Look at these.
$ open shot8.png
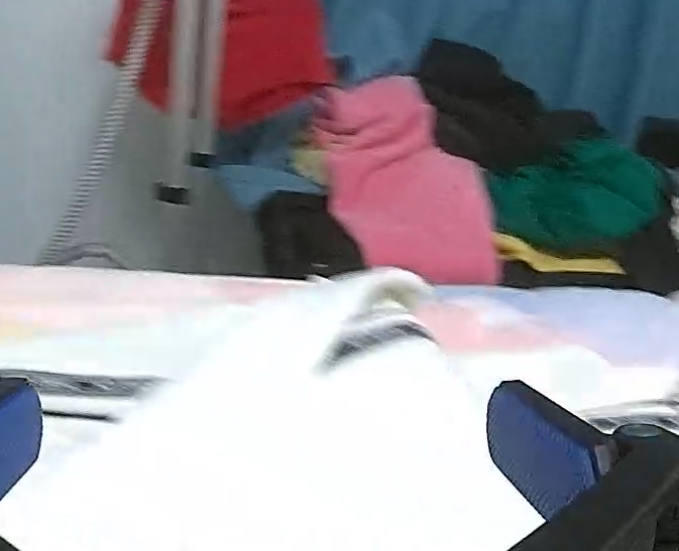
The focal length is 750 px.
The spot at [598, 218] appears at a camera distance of 132 centimeters.
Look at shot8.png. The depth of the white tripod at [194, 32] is 115 centimeters.
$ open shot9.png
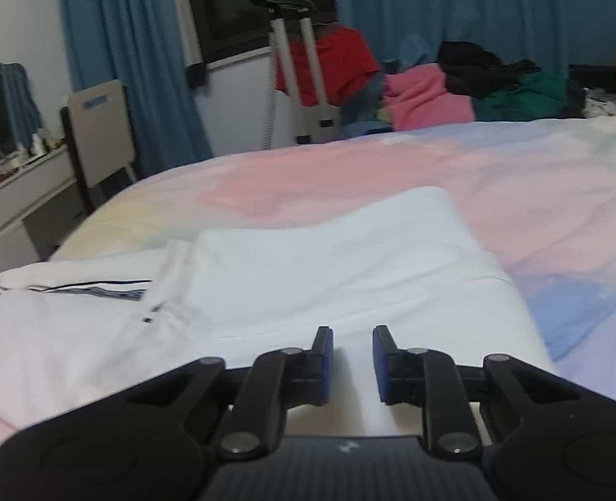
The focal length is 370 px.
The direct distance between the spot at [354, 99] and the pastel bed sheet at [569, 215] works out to 122 centimeters.
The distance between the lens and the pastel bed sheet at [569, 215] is 30 centimeters.
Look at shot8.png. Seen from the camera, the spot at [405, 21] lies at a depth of 165 centimeters.
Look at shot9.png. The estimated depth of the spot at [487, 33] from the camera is 126 centimeters.
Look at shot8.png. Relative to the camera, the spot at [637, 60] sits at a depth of 174 centimeters.
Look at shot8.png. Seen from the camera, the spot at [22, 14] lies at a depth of 158 centimeters.
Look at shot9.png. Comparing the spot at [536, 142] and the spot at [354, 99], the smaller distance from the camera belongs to the spot at [536, 142].
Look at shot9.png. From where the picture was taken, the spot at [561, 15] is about 107 centimeters away.
